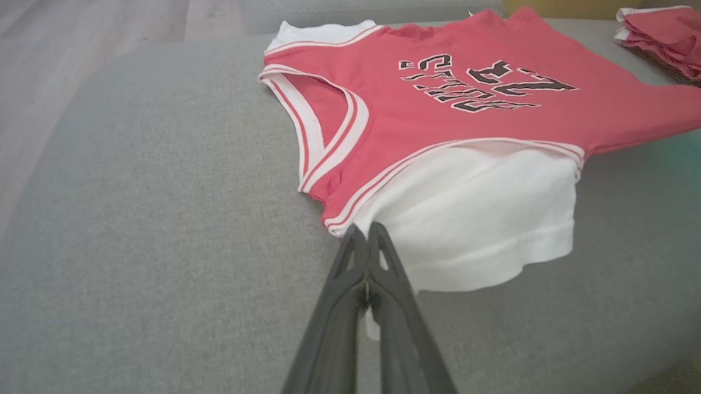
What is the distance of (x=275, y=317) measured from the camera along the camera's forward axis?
7.14 inches

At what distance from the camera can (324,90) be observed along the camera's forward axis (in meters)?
0.297

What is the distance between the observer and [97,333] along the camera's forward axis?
6.86 inches

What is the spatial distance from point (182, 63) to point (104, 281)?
272mm

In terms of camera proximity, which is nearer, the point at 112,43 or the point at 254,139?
the point at 254,139

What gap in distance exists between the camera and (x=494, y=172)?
14.1 centimetres

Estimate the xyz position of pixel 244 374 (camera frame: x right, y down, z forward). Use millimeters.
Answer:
(-59, 99, 166)

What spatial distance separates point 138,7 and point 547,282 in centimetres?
184.4

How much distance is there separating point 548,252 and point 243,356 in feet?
0.567

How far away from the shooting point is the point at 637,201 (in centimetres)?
24.1

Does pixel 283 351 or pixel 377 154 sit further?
pixel 377 154

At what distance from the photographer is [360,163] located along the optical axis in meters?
0.225

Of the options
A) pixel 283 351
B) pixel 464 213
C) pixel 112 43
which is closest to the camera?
pixel 464 213

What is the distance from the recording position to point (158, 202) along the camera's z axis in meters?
0.226

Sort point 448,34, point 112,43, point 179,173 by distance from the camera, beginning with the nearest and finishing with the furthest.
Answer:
point 179,173
point 448,34
point 112,43

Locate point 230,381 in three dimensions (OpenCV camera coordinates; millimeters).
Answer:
(-66, 102, 164)

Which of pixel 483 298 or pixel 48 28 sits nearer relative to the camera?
pixel 483 298

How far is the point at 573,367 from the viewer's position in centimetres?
18.0

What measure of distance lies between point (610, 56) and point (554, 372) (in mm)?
437

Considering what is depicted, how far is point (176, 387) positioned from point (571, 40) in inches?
21.68

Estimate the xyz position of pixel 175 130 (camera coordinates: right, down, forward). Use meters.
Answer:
(-0.156, -0.059, 0.275)

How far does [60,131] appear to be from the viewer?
0.292 metres

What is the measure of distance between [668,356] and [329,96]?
33.9 cm
